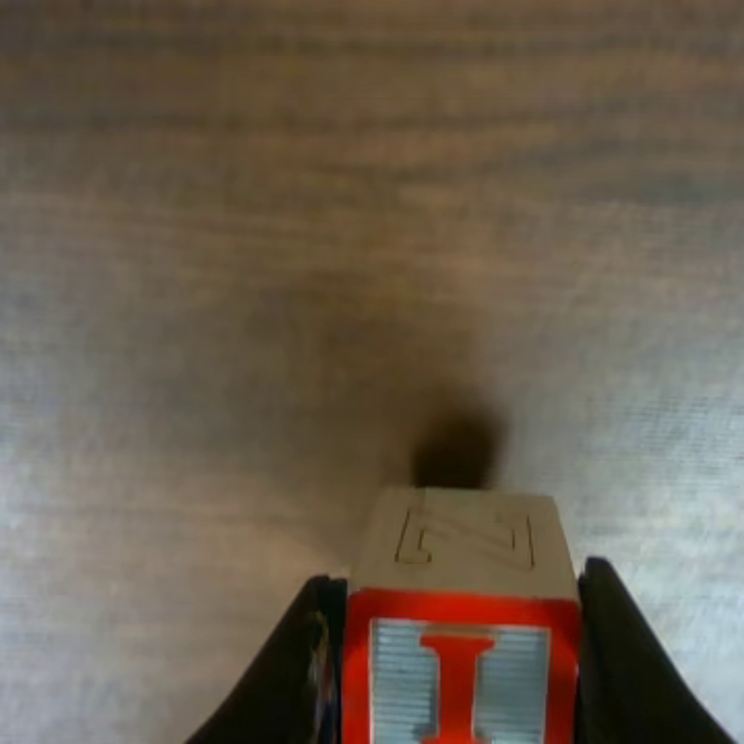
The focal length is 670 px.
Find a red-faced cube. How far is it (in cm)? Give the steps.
Pixel: (463, 612)
Edge pixels: (348, 616), (579, 616)
Size in pixels = 579 - 348 = 231 px
Real size ~ 2.8 cm
Depth = focal length * real size / size in pixels = 670 * 2.8 / 231 = 8.1 cm
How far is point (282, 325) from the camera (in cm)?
10.6
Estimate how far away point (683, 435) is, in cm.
12.0
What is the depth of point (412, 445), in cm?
11.7
